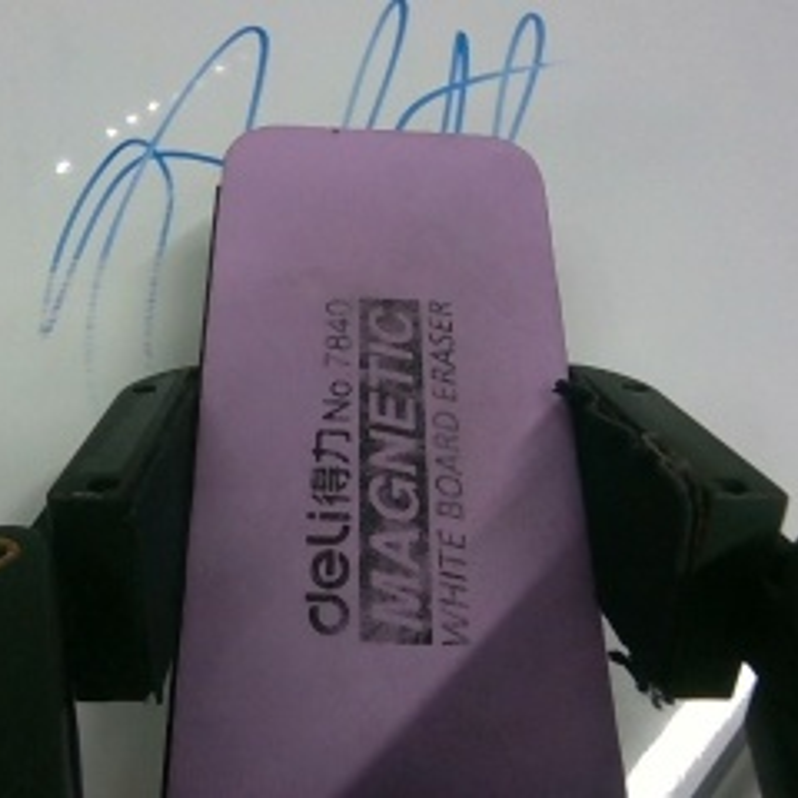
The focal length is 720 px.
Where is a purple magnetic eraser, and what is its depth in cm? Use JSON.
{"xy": [394, 666], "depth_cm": 7.5}
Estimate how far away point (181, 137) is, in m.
0.15
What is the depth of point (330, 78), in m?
0.16
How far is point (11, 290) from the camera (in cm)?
13.3
